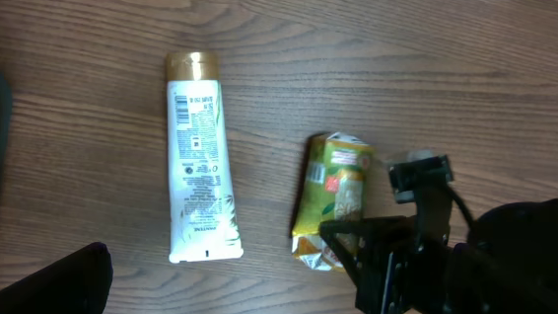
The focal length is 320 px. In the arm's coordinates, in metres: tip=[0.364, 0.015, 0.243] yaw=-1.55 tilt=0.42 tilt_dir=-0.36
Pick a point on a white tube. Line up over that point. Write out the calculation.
White tube: at (205, 234)
Spot straight below the gripper: (233, 162)
Gap right in the image ≈ -0.029 m
Gap up in the image ≈ -0.070 m
Image right, in the arm's axes = (cos(yaw), sin(yaw)) = (cos(-1.55), sin(-1.55)) = (0.021, -1.000)
Image up, in the arm's axes = (-sin(yaw), cos(yaw)) = (1.000, 0.021)
Move = gap right × image right + gap up × image up = -0.029 × (0.021, -1.000) + (-0.070) × (1.000, 0.021) = (-0.071, 0.028) m
Goal = tip + move = (0.364, 0.015) + (-0.071, 0.028) = (0.293, 0.043) m
Length of the move = √((-0.071)² + 0.028²) = 0.076 m
Lined up to begin with (within 0.02 m)? 0.076 ≥ 0.02, so no
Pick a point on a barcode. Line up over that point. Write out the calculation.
Barcode: at (314, 176)
Spot straight below the gripper: (233, 162)
Gap right in the image ≈ 0.079 m
Gap up in the image ≈ -0.010 m
Image right, in the arm's axes = (cos(yaw), sin(yaw)) = (cos(-1.55), sin(-1.55)) = (0.021, -1.000)
Image up, in the arm's axes = (-sin(yaw), cos(yaw)) = (1.000, 0.021)
Move = gap right × image right + gap up × image up = 0.079 × (0.021, -1.000) + (-0.010) × (1.000, 0.021) = (-0.008, -0.079) m
Goal = tip + move = (0.364, 0.015) + (-0.008, -0.079) = (0.356, -0.064) m
Length of the move = √((-0.008)² + (-0.079)²) = 0.079 m
Lined up to begin with (within 0.02 m)? 0.079 ≥ 0.02, so no
